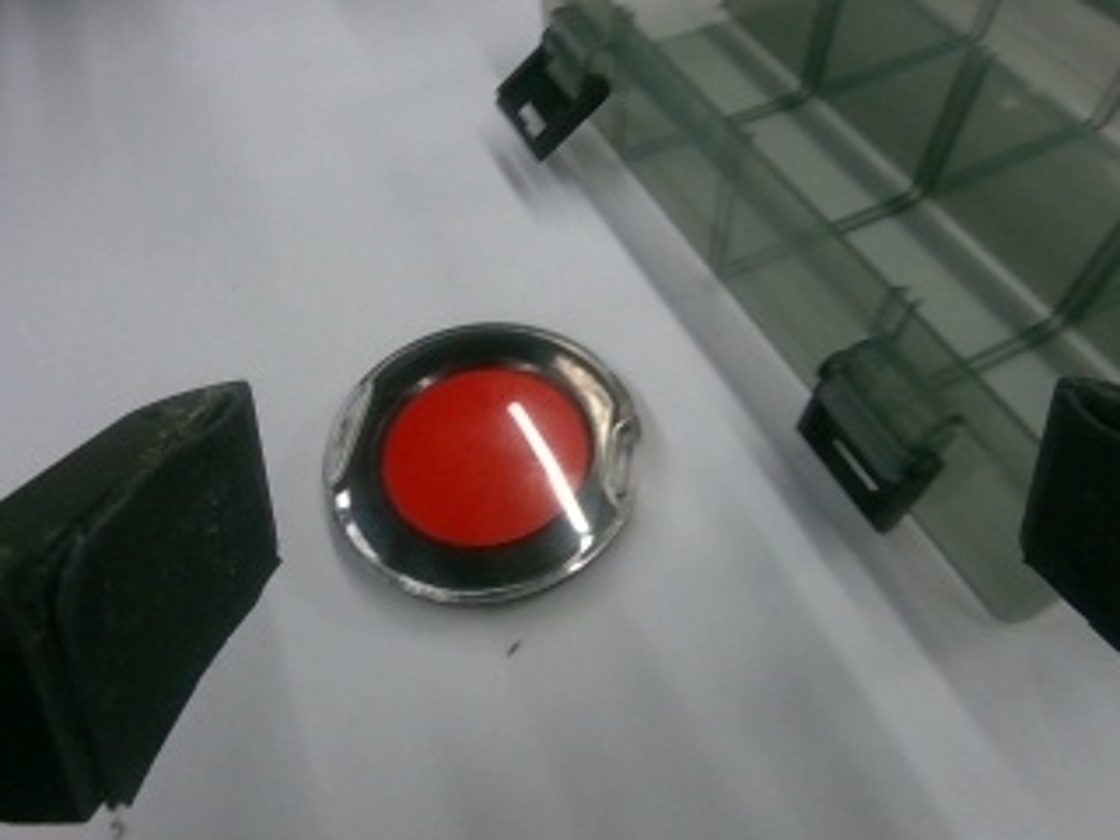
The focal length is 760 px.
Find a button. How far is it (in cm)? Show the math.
Position in the image: (488, 460)
Endpoints: (327, 463), (631, 463)
Apparent size = 631 - 327 = 304 px
Actual size: about 5.9 cm
Distance from the camera = focal length * actual size / apparent size = 760 * 5.9 / 304 = 14.8 cm
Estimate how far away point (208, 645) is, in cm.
7.4
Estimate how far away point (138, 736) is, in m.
0.064
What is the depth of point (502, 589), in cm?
13.4
